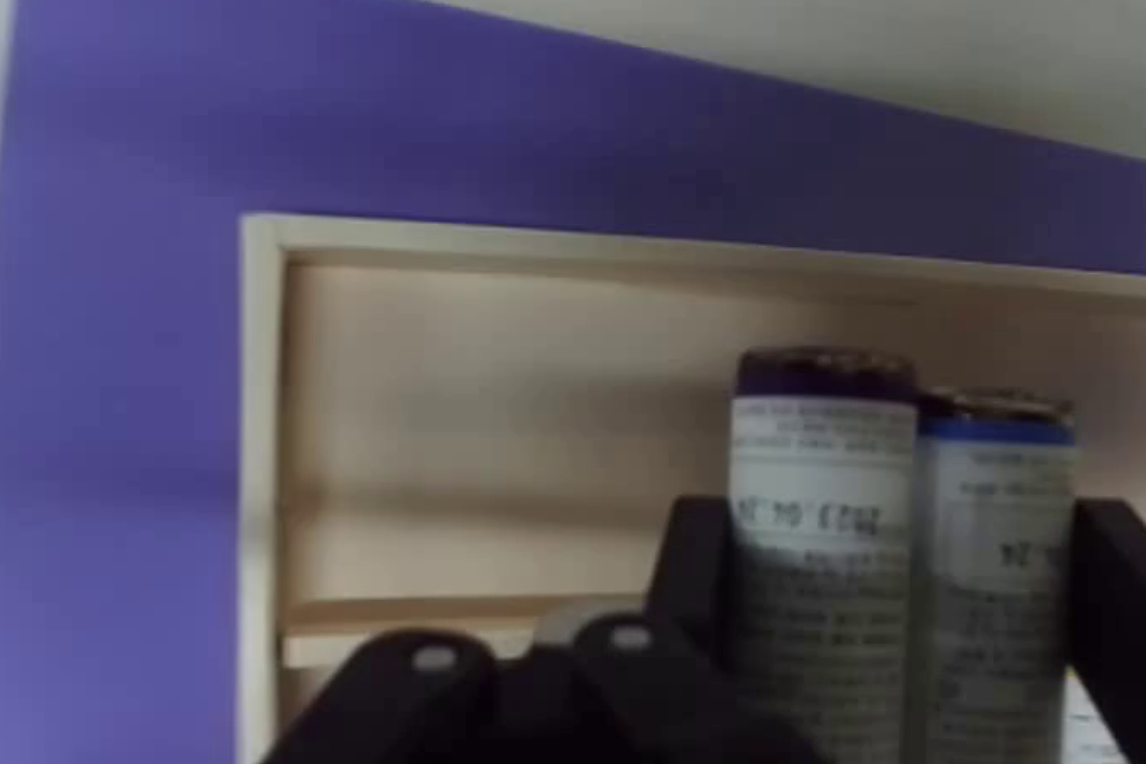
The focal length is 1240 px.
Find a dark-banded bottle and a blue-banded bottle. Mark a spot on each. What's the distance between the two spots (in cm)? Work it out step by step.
Dark-banded bottle: pixel (823, 546), depth: about 15.0 cm
Blue-banded bottle: pixel (992, 581), depth: about 16.0 cm
Gap across the image: about 2.4 cm
Depth gap = 16.0 - 15.0 = 1.0 cm
Distance = sqrt(gap across the image^2 + depth gap^2) = sqrt(2.4^2 + 1.0^2) = 2.6 cm
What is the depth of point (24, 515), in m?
0.261
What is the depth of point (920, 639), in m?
0.162
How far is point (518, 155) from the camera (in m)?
0.294
